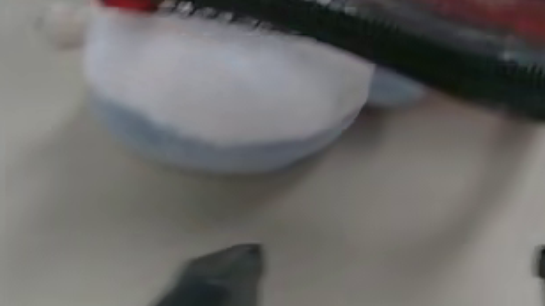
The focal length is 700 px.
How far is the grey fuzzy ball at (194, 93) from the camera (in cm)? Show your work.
Physical span ≈ 6.6 cm
Endpoints: (84, 76), (354, 119)
Apparent span = √((354 − 84)² + (119 − 76)²) = 273 px
Distance from the camera = focal length × physical span / apparent span = 700 × 6.6 / 273 = 16.9 cm
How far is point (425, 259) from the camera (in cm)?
16.7
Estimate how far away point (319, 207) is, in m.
0.181
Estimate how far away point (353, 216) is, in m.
0.178
